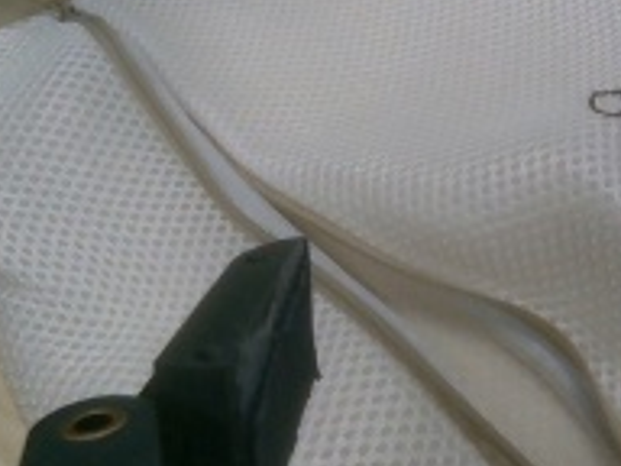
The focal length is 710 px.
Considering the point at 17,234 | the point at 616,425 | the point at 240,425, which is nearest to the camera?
the point at 240,425

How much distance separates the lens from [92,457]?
2.52 inches

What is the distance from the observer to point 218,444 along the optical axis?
0.071 m

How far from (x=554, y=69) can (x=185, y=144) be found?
4.62 inches

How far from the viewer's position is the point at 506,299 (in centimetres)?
17.6

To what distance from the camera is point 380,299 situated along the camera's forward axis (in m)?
0.190

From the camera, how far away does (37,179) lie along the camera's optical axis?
227 mm

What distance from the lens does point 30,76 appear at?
24.4 cm

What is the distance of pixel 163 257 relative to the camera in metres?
0.205

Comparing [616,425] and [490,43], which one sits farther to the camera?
[490,43]

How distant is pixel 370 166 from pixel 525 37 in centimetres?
7.4

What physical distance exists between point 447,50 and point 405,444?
0.434 feet

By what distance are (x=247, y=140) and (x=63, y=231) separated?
58 millimetres

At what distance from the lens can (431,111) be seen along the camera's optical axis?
0.217m

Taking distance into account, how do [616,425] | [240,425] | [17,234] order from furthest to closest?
[17,234]
[616,425]
[240,425]

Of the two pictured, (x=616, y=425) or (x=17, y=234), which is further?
(x=17, y=234)

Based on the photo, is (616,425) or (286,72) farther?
(286,72)

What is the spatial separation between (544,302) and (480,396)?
2.9 centimetres

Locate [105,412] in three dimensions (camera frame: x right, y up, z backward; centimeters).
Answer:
(-1.9, -1.7, -7.0)

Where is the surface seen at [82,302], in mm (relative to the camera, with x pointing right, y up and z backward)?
(-59, -18, -197)

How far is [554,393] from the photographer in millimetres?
165

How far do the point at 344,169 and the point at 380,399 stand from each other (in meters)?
0.066

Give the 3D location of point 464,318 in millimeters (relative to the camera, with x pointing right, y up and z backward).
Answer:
(41, -23, -181)
